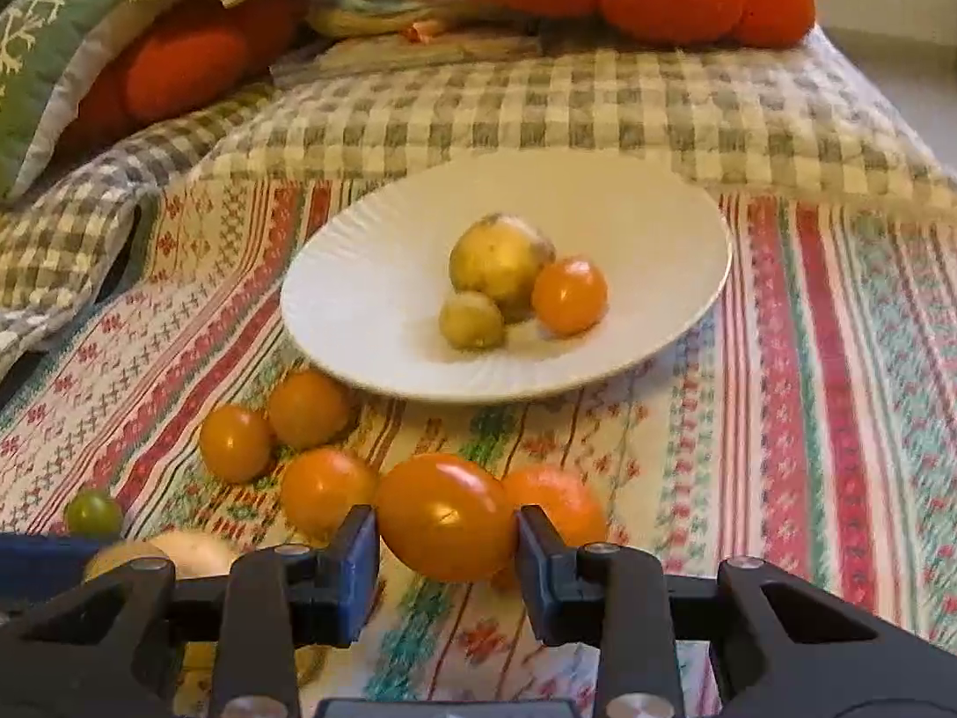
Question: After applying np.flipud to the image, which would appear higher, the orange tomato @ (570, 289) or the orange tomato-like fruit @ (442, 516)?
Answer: The orange tomato-like fruit.

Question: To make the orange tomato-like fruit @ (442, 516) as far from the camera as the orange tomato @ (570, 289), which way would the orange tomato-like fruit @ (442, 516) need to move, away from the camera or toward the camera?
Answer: Away from the camera.

